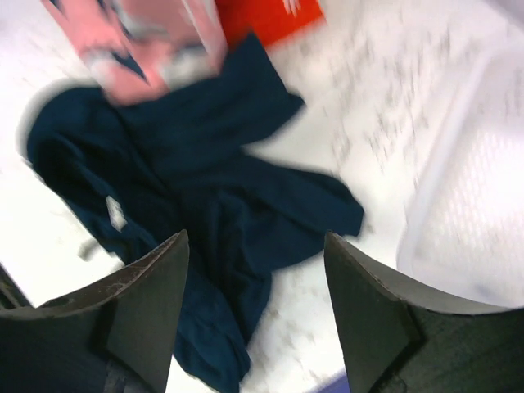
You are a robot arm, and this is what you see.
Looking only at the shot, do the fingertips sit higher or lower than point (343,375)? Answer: higher
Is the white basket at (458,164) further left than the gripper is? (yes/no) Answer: no
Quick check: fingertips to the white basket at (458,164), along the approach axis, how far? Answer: 7.9 in
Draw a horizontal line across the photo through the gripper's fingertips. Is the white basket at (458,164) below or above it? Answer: above
